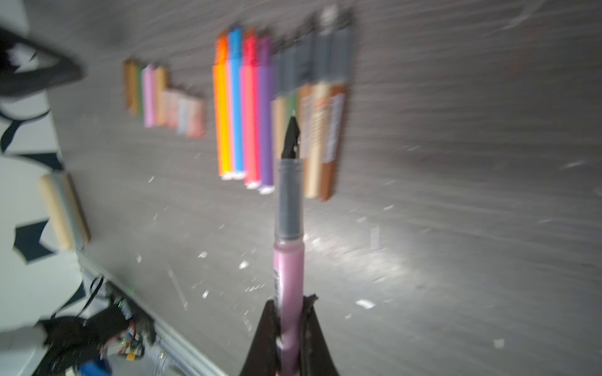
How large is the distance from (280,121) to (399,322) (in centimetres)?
17.6

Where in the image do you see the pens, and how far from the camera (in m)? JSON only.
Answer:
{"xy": [276, 107], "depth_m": 0.168}

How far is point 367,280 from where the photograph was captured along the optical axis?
172 mm

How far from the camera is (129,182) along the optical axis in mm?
352

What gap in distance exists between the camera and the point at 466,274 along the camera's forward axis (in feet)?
0.445

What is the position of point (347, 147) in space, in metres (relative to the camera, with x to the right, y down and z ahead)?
(0.044, -0.030, 0.158)

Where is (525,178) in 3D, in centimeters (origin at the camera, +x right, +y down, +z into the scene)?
(12.7, -0.6, 11.3)

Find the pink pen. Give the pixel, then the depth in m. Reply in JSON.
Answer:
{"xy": [289, 276], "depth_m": 0.075}

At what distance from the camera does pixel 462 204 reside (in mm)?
129

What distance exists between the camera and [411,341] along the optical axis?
164 mm

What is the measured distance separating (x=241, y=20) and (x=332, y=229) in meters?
0.185

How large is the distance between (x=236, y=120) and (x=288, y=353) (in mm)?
166

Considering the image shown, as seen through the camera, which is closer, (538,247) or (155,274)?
(538,247)

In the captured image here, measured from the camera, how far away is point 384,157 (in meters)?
0.146

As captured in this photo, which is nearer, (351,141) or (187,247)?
(351,141)

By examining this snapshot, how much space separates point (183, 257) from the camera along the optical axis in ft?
1.027

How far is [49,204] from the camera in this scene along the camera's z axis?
485 mm

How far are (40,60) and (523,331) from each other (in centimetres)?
45.4

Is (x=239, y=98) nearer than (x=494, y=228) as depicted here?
No
